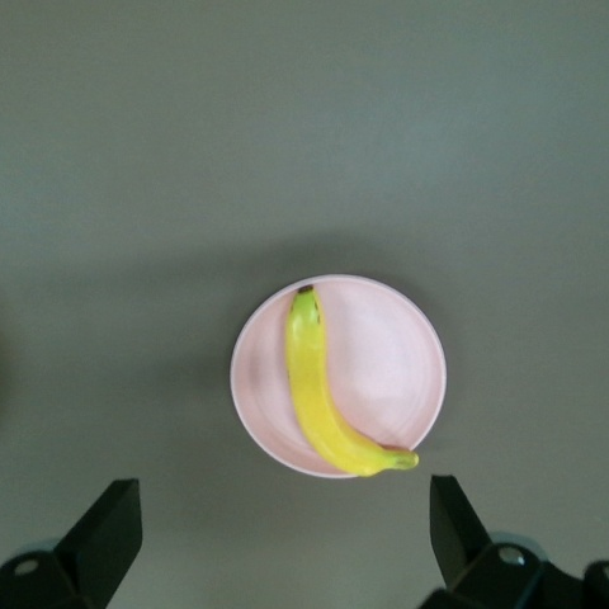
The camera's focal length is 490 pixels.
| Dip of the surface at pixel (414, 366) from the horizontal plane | 16° |
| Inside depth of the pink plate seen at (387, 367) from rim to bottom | 0.016 m |
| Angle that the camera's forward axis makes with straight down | 13° |
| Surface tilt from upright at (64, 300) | 90° |
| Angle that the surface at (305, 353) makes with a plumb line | 85° |
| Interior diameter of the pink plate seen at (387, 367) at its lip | 0.187 m |
